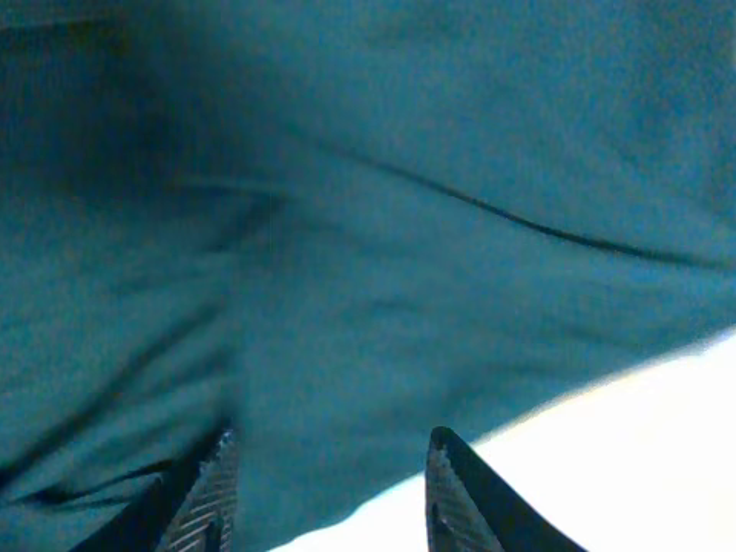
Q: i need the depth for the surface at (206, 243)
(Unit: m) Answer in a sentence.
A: From the viewpoint of this photo, the surface at (206, 243) is 0.211 metres away.
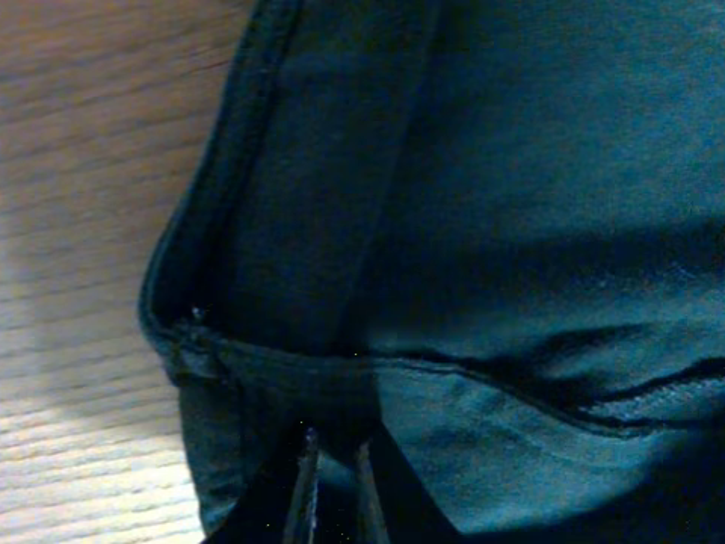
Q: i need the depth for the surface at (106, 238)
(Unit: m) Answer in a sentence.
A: From the viewpoint of this photo, the surface at (106, 238) is 0.077 metres away.
